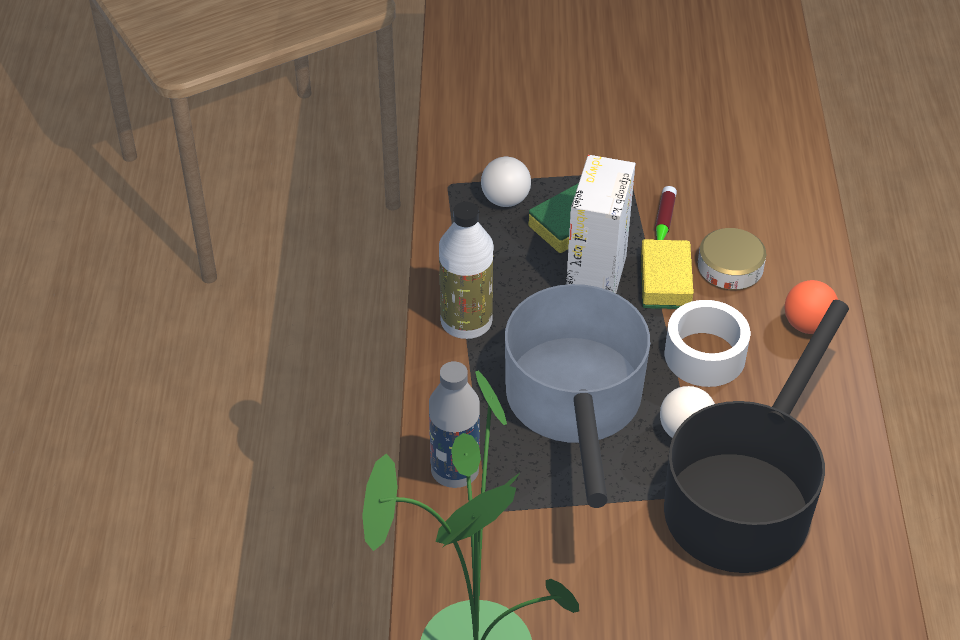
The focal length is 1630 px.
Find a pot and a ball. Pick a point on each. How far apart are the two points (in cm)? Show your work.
Pot: at (577, 357), depth ≈ 200.4 cm
Ball: at (808, 305), depth ≈ 199.1 cm
Gap across the image ≈ 28.8 cm
Depth gap = 200.4 - 199.1 = 1.3 cm
Straight-line distance = √(gap across the image² + depth gap²) = √(28.8² + 1.3²) = 28.8 cm
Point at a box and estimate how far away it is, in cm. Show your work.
Position in the image: (600, 223)
Edge pixels: (593, 285), (606, 158)
Size in the image = √((606 - 593)² + (285 - 158)²) = 128 px
Real size ≈ 15.9 cm
Depth = focal length · real size / size in the image = 1630 · 15.9 / 128 = 202.5 cm
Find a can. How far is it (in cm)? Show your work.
Position in the image: (731, 258)
Edge pixels: (699, 253), (764, 264)
Size in the image = √((764 - 699)² + (264 - 253)²) = 66 px
Real size ≈ 8.3 cm
Depth = focal length · real size / size in the image = 1630 · 8.3 / 66 = 205.0 cm
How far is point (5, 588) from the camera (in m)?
2.52
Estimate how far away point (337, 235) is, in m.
3.05
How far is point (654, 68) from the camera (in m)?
2.39
